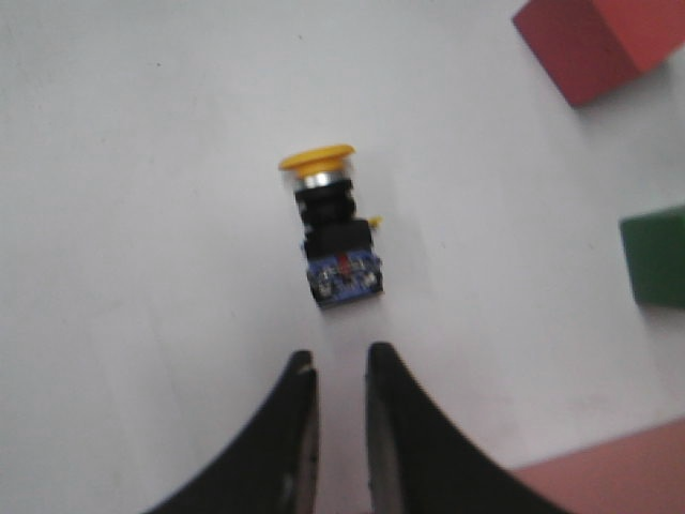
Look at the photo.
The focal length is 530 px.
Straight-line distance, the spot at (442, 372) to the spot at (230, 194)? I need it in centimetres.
14.5
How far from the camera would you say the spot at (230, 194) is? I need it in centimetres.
26.8
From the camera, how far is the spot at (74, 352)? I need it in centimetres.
26.2
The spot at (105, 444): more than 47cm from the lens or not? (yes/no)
no
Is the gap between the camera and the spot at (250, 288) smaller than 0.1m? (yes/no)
no
